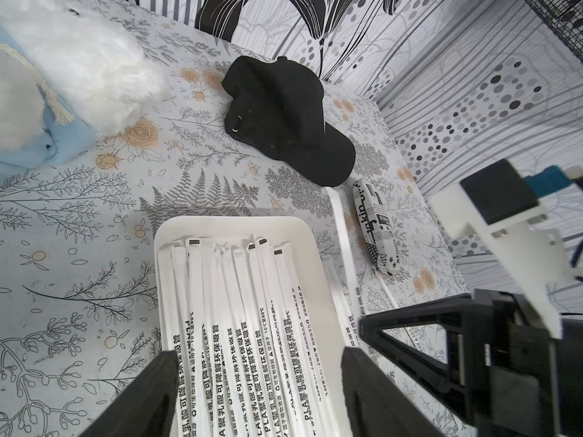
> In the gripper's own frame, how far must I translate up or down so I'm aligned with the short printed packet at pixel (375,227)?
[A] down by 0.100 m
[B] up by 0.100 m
A
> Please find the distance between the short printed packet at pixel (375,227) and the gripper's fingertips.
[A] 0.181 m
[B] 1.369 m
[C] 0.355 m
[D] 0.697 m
C
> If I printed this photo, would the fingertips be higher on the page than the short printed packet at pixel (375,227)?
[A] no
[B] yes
A
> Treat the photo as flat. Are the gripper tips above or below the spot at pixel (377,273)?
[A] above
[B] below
B
